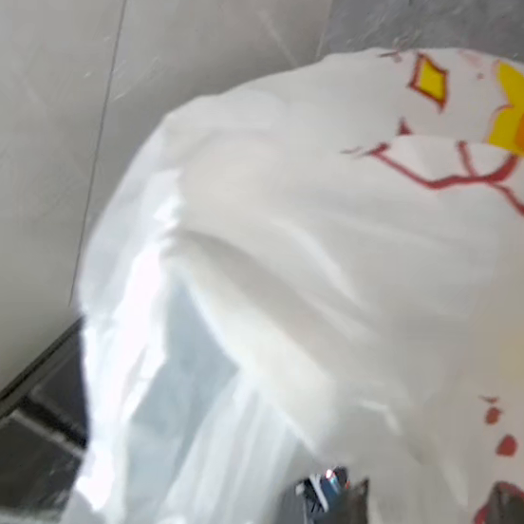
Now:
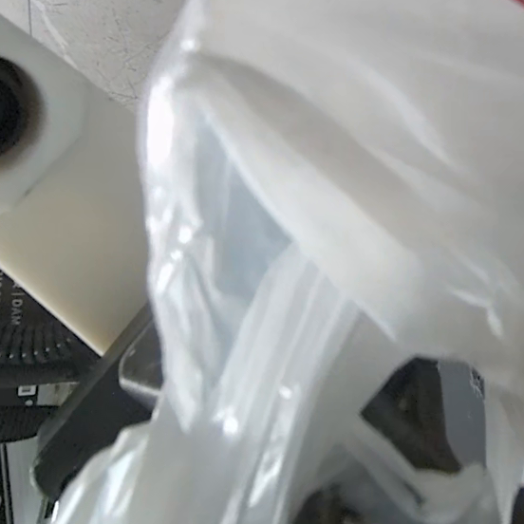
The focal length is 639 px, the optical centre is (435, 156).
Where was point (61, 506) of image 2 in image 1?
moved
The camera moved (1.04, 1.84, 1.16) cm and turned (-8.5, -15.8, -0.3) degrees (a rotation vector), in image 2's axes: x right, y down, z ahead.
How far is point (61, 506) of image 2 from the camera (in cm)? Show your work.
Match in image 1: it moved, so can't triangulate
Depth ≈ 9.8 cm
